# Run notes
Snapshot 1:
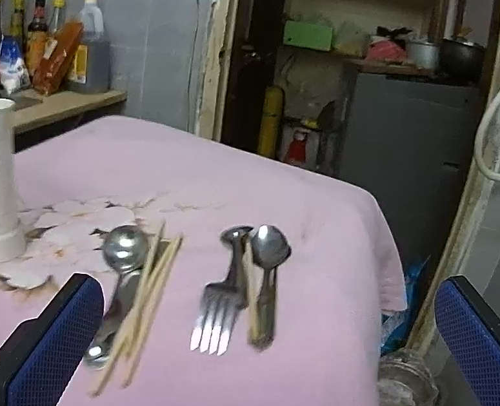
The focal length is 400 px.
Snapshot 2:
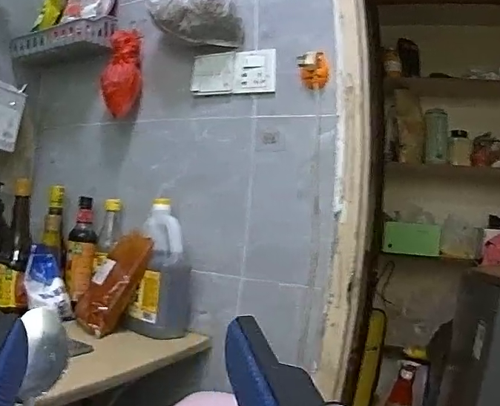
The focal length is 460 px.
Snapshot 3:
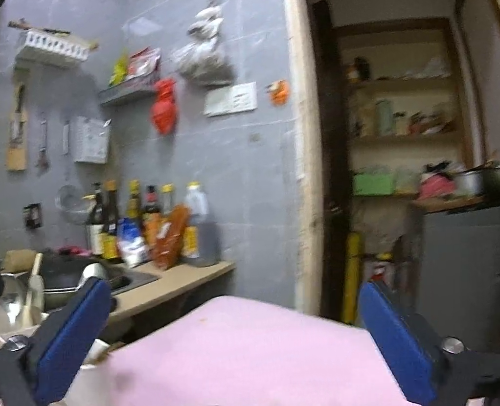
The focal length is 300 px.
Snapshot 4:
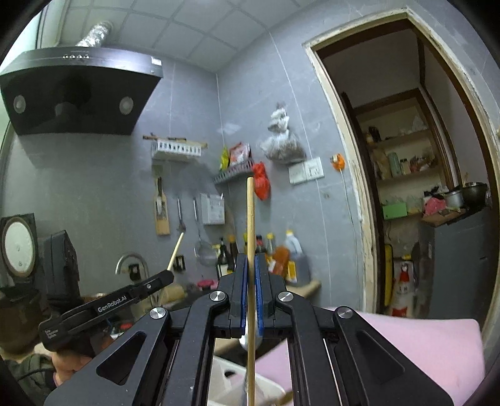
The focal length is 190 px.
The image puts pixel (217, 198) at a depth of 106.0 cm.
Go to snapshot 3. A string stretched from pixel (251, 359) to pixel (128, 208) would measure 77.2 cm.
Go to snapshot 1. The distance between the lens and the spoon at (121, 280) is 31.3 cm.
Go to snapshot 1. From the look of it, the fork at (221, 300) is 28.6 cm from the camera.
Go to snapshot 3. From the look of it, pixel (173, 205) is 102.3 cm from the camera.
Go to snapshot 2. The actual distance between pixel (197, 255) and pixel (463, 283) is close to 102.1 cm.
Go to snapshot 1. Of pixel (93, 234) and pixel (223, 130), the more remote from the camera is pixel (223, 130).
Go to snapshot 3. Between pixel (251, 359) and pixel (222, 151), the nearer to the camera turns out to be pixel (251, 359).
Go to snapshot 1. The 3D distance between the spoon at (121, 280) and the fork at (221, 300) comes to 8.9 cm.
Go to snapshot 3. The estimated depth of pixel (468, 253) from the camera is 90.9 cm.
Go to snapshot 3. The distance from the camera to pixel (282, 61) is 82.0 cm.
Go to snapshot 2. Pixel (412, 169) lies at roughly 194.8 cm from the camera.
